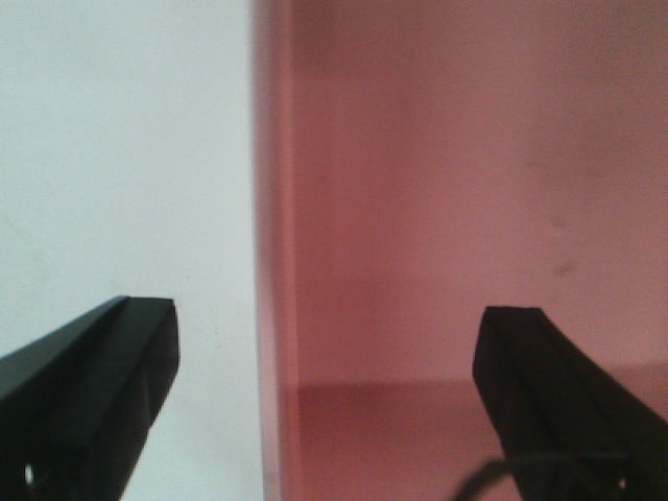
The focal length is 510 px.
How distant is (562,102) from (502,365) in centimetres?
12.5

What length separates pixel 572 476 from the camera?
0.073 meters

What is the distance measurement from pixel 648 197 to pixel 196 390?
204 millimetres

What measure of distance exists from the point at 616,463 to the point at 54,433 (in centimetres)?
7.7

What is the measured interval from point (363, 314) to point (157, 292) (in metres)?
0.084

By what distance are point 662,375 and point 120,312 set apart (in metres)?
0.224

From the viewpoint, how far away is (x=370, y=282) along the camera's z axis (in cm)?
21.3

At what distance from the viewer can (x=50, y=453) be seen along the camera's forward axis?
2.81 inches

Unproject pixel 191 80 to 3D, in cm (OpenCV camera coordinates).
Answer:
(-4.9, -5.5, 19.5)

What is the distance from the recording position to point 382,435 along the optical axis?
226 millimetres

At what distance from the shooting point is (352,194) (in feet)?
0.659

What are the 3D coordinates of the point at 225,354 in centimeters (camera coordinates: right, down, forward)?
(-4.2, 5.6, 22.9)

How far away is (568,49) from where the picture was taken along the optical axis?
0.607 feet

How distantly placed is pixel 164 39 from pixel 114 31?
0.057ft

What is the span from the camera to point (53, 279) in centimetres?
21.3

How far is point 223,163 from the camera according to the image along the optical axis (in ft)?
0.670

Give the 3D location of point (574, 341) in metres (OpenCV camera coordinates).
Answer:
(0.103, 0.047, 0.213)

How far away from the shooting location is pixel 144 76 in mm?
194
